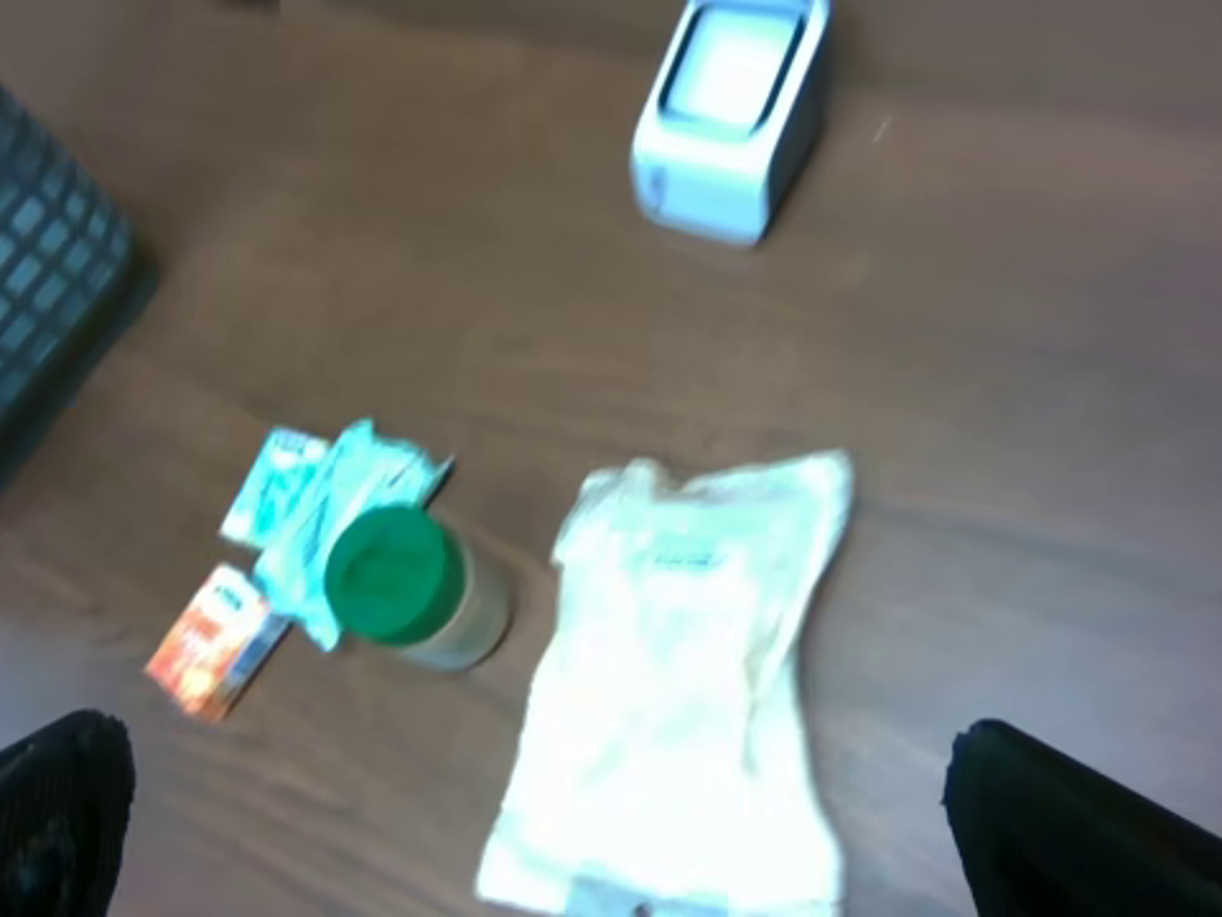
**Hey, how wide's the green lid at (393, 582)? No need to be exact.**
Around 7 cm across.

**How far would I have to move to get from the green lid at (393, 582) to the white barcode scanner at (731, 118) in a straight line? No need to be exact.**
I get 31 cm.

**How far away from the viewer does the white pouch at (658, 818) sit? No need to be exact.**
Estimated at 36 cm.

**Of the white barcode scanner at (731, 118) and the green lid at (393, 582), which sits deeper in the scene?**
The white barcode scanner is further.

